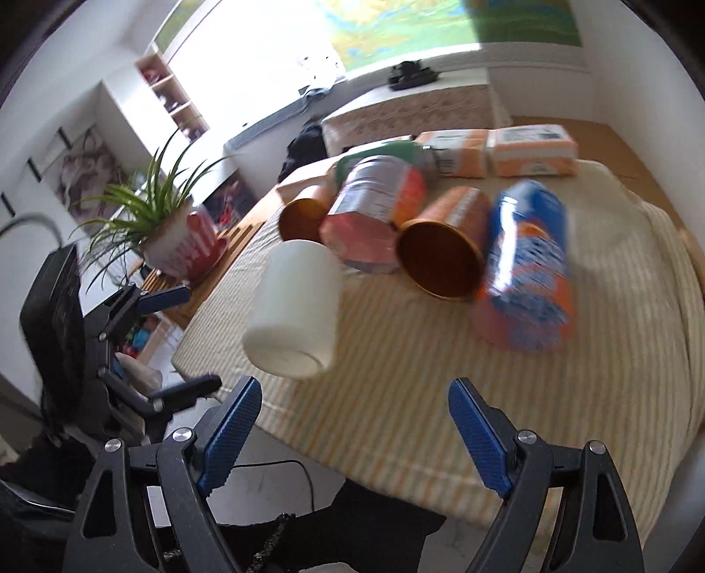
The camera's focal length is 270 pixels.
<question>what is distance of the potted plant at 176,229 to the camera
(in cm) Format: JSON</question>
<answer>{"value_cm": 40.1}</answer>
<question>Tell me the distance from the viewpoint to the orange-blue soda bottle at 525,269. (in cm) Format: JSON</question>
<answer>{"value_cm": 12.9}</answer>
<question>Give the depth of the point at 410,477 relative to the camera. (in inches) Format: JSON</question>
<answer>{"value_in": 5.7}</answer>
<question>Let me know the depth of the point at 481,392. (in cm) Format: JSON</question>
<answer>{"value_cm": 15.8}</answer>
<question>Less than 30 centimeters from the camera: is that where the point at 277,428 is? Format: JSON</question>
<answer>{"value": true}</answer>
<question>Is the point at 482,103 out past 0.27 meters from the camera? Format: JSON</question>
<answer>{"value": true}</answer>
